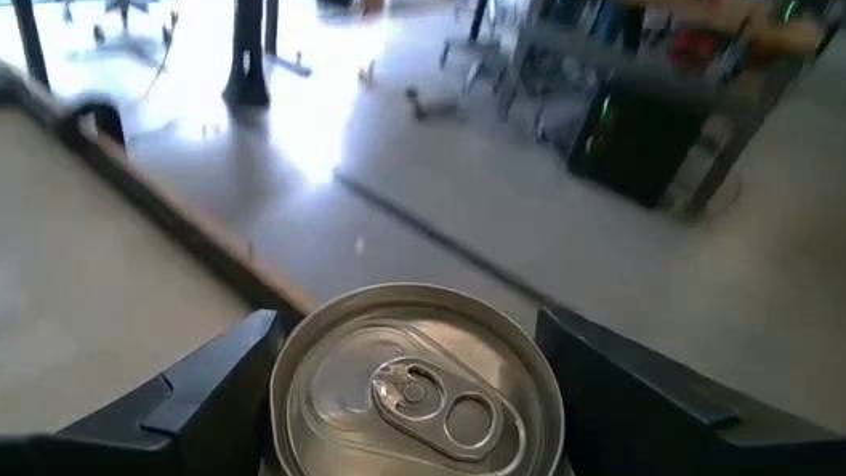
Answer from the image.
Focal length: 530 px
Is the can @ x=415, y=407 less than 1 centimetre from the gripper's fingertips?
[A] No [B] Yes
[A]
